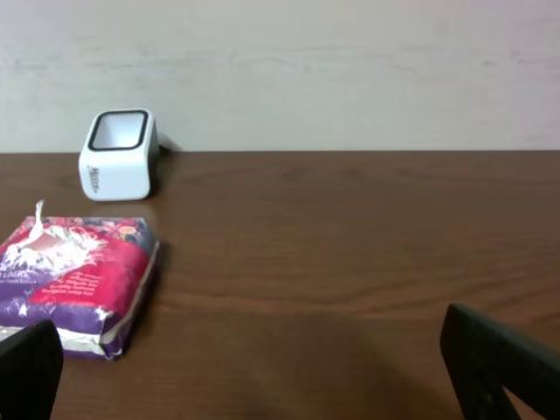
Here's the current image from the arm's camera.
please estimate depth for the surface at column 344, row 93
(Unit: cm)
Approximately 56.2 cm.
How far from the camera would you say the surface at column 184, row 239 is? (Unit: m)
The surface at column 184, row 239 sits about 0.406 m away.
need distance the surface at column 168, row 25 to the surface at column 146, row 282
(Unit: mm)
My estimate is 379 mm.
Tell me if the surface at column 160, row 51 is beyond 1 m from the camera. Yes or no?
no
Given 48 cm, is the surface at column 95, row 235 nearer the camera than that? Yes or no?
yes
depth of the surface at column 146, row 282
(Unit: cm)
I'd estimate 31.4 cm.
